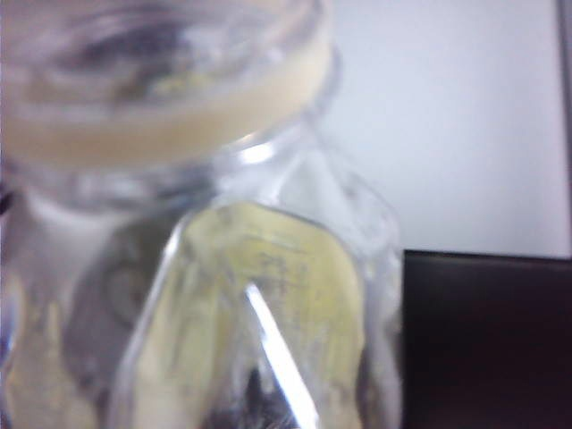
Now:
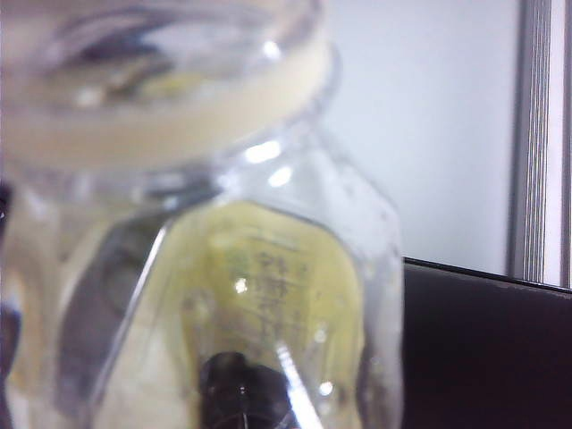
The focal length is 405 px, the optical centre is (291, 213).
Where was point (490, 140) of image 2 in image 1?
[538, 115]
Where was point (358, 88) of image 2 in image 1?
[393, 85]
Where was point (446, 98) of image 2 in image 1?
[485, 80]
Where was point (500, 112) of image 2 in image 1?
[545, 84]
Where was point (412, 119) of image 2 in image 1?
[452, 107]
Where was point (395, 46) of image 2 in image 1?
[425, 36]
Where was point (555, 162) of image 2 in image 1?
out of view
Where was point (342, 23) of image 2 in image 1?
[368, 25]
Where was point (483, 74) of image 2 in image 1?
[523, 48]
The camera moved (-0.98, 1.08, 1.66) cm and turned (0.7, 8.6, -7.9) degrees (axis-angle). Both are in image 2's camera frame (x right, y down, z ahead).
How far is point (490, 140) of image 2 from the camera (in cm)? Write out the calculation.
Same point in image 1: (538, 115)
Lens distortion: small
With the camera's turn undone = (538, 115) rotated by (-0.7, -8.6, 7.9) degrees = (470, 156)
Shift in x = 470 - 490 = -20 px
Pixels from centre = 470 - 291 = 179 px
Depth = (focal length × move right - pixels from centre × move ahead) / shift = (405 × (-0.98) - 179 × 1.66) / (-20) = (-396.9 - 297.14) / (-20) = -694.04 / (-20) = 34.7 cm
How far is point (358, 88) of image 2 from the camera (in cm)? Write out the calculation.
Same point in image 1: (393, 85)
Lens distortion: small
With the camera's turn undone = (393, 85) rotated by (-0.7, -8.6, 7.9) degrees = (346, 105)
Shift in y = 105 - 88 = 17 px
Pixels from centre = 105 - 213 = -108 px
Depth = (focal length × move down - pixels from centre × move ahead) / shift = (405 × 1.08 - (-108) × 1.66) / 17 = (437.4 - (-179.28)) / 17 = 616.68 / 17 = 36.3 cm
